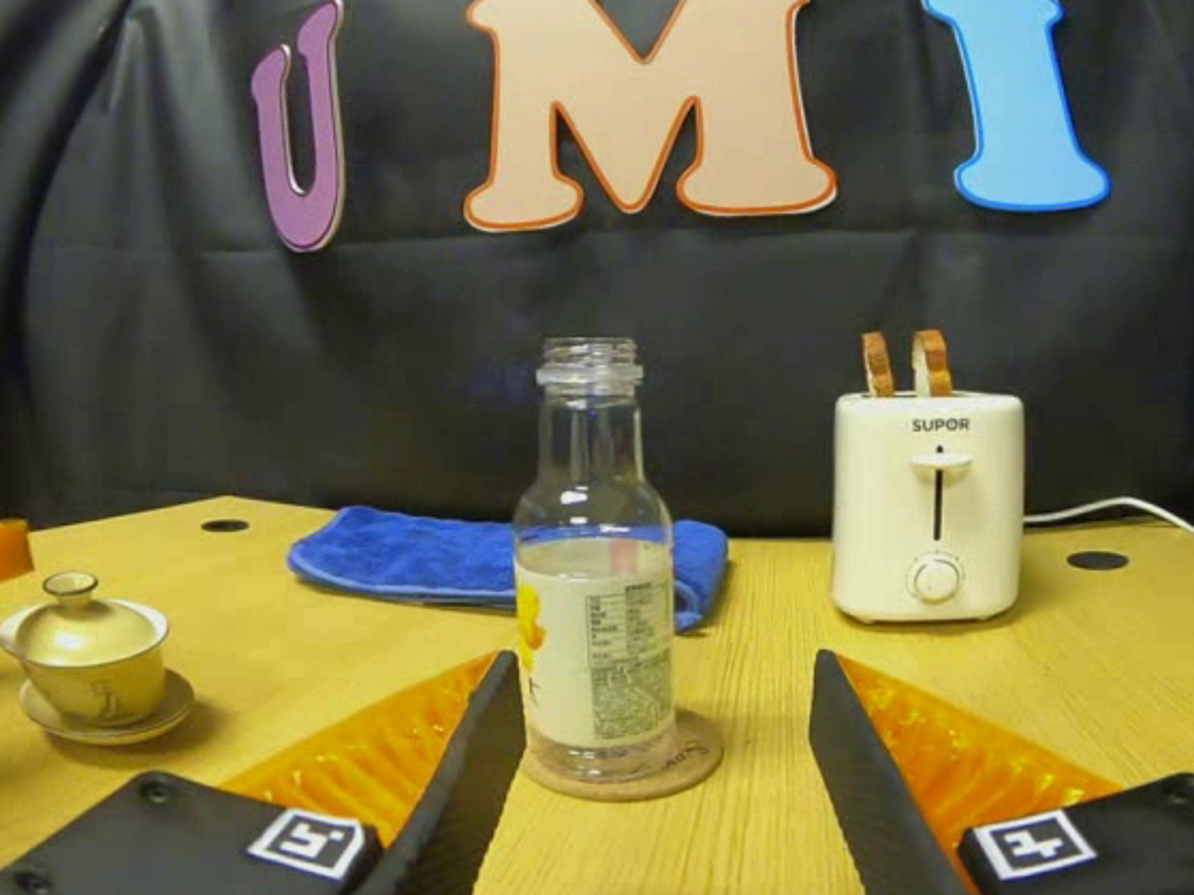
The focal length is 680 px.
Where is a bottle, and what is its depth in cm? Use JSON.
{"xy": [588, 520], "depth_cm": 23.0}
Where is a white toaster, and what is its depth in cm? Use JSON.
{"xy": [921, 445], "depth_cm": 38.6}
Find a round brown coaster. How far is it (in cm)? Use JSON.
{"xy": [703, 750], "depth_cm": 25.3}
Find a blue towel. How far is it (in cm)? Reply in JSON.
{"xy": [381, 552], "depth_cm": 48.9}
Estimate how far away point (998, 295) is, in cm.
58.5
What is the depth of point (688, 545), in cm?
51.4
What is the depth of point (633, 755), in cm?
22.8
